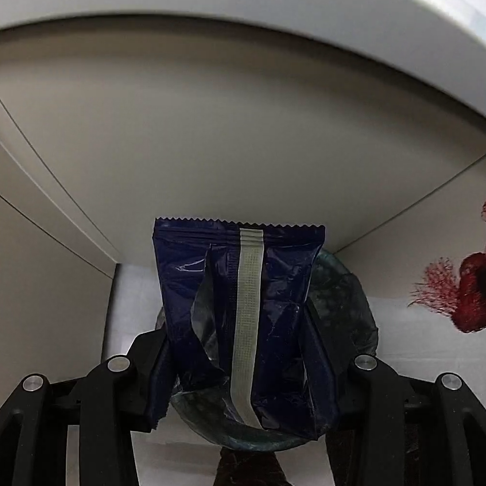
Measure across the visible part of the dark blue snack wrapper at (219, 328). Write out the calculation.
Physical span ≈ 4.7 cm
Endpoints: (166, 329), (304, 327)
Apparent span = sqrt((304 - 166)^2 + (329 - 327)^2) = 138 px
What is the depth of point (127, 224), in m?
0.361
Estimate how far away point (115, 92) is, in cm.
14.8
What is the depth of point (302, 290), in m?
0.095
